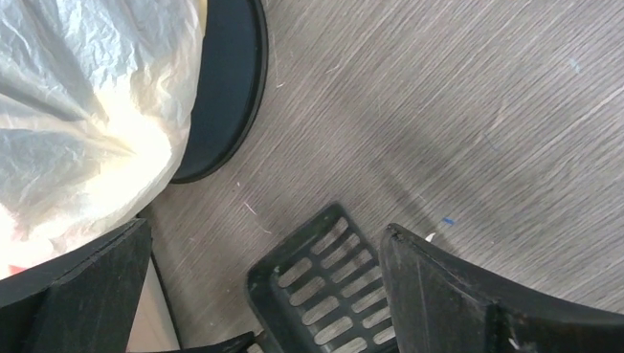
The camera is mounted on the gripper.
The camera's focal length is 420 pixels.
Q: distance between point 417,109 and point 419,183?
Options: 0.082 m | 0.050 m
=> 0.050 m
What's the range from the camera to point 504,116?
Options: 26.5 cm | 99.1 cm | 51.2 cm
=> 26.5 cm
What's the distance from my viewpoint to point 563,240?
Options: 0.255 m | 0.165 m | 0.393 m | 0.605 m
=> 0.255 m
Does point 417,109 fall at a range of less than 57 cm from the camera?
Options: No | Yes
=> Yes
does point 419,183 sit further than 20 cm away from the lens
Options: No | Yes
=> Yes
